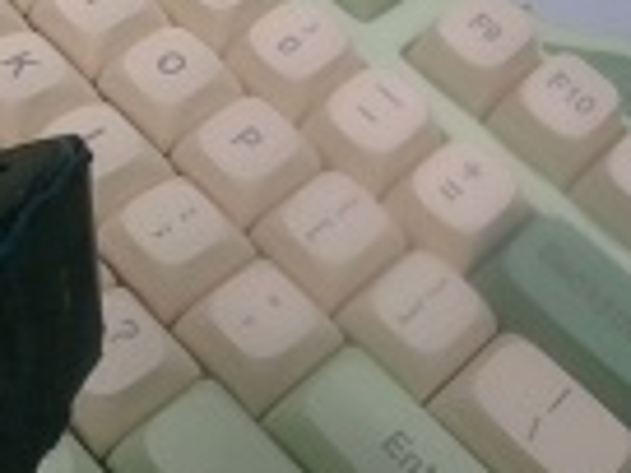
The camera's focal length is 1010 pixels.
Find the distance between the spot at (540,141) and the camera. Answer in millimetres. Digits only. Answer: 165
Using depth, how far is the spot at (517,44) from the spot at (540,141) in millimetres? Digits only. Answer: 18
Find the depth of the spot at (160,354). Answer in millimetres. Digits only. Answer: 137
